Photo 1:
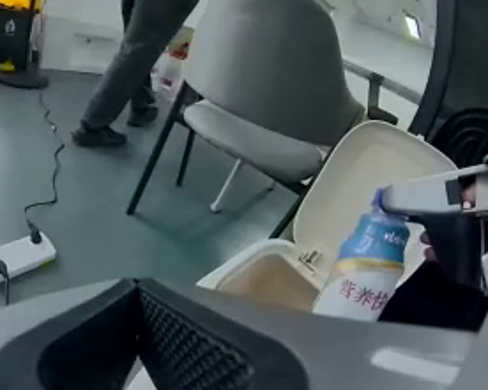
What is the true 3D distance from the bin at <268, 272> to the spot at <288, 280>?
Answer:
~0.037 m
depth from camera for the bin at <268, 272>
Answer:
~0.458 m
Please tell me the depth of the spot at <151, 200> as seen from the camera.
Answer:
~1.034 m
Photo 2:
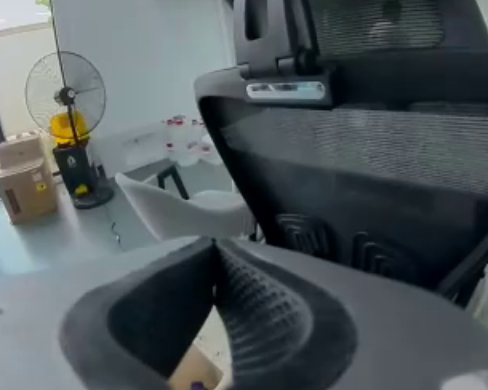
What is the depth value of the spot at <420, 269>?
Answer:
~0.338 m
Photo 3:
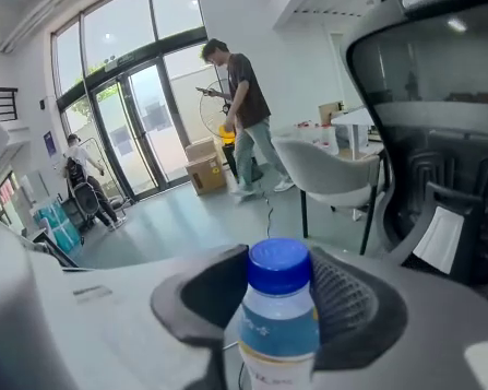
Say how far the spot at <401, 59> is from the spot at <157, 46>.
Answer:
~3.719 m
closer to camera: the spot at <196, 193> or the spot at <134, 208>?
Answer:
the spot at <196, 193>
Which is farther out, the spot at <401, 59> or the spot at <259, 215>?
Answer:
the spot at <259, 215>
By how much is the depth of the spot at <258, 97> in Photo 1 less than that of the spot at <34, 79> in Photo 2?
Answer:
1.406 m
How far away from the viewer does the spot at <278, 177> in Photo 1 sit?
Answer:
~0.729 m
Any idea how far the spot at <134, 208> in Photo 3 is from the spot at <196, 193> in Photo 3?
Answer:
~1.543 m
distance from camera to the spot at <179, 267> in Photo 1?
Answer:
~0.835 m
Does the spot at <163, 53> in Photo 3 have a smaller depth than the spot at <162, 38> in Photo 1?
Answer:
no
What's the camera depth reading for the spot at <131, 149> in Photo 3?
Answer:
~2.966 m
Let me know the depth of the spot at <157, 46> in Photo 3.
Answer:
~2.222 m
